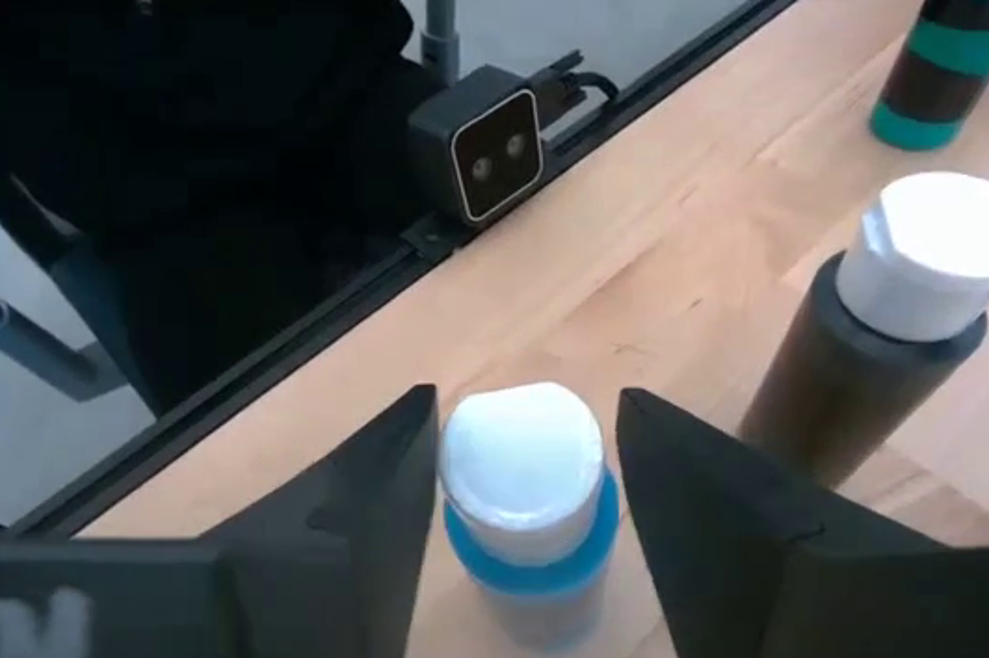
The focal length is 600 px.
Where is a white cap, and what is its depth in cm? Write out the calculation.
Position in the image: (950, 238)
Endpoints: (880, 199), (987, 305)
Apparent size = √((987 - 880)² + (305 - 199)²) = 151 px
Actual size ≈ 2.8 cm
Depth = focal length × actual size / apparent size = 600 × 2.8 / 151 = 11.1 cm
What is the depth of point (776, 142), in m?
0.269
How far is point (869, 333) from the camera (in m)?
0.125
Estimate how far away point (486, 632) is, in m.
0.173
